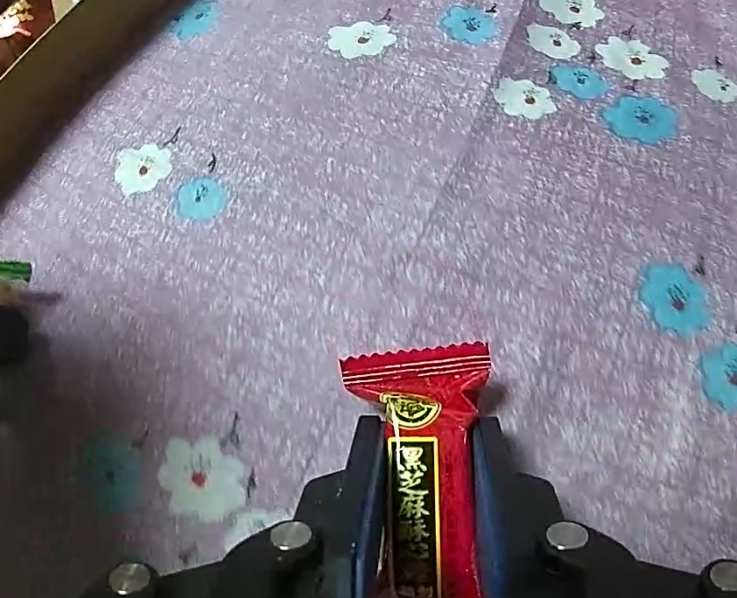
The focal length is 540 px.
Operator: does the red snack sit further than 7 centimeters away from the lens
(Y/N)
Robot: Y
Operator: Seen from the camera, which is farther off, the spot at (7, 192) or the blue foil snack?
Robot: not visible
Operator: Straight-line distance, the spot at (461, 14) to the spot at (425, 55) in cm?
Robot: 2.8
